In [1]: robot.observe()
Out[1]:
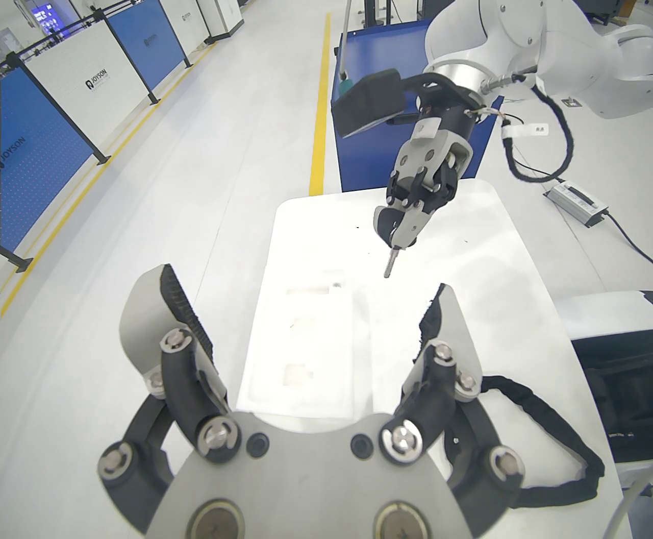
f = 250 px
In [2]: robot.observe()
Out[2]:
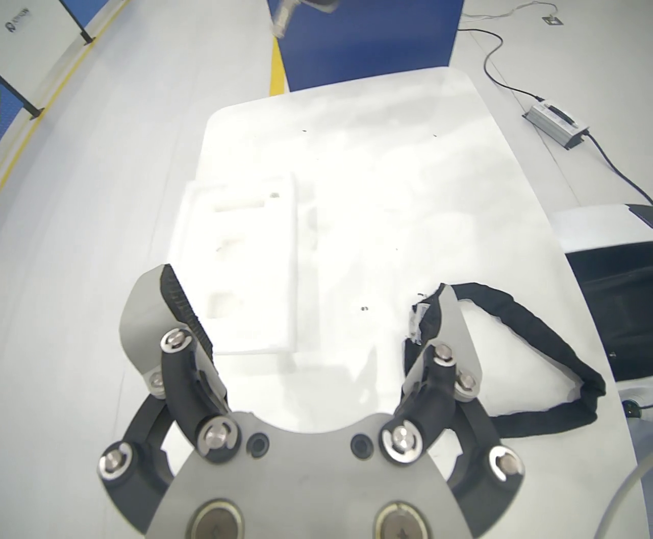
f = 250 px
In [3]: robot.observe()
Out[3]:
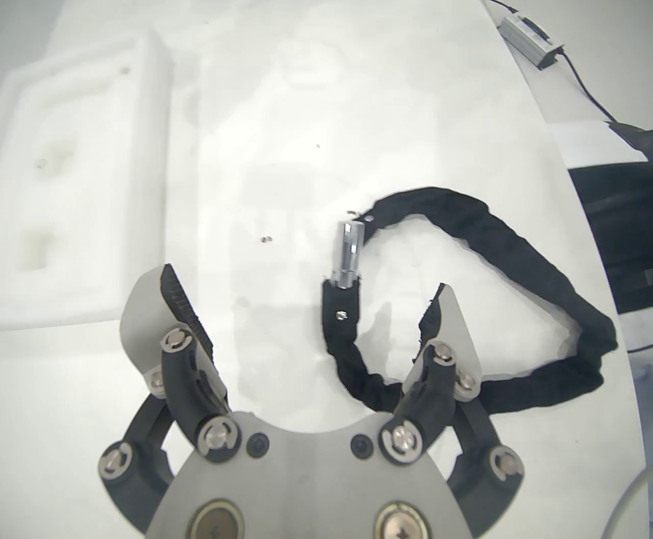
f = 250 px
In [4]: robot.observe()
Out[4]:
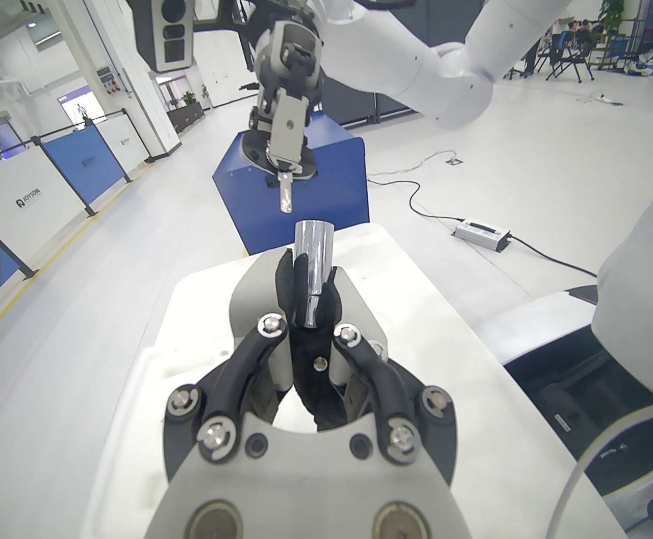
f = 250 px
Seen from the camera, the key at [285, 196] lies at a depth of 18.0cm.
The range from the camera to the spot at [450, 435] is 6.4cm.
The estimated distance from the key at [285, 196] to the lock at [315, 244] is 7.8cm.
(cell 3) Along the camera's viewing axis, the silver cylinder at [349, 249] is 17.6cm out.
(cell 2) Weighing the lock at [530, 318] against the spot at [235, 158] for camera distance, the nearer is the lock at [530, 318].
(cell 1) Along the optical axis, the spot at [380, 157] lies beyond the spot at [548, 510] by 40.4cm.
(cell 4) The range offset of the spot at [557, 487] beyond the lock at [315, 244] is 11.0cm.
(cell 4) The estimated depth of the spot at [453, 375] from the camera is 34.7cm.
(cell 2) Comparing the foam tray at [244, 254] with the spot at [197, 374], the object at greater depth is the foam tray at [244, 254].
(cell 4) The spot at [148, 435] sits 34.0cm from the camera.
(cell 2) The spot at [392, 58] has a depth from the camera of 54.8cm.
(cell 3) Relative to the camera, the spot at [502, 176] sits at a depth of 21.4cm.
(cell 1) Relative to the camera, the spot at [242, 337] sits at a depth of 118.1cm.
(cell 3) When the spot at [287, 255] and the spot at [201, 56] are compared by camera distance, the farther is the spot at [201, 56].
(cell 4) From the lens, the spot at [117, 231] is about 277.4cm away.
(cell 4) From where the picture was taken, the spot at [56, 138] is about 304.0cm away.
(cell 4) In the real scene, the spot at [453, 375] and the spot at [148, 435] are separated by 45.5cm, point to point.
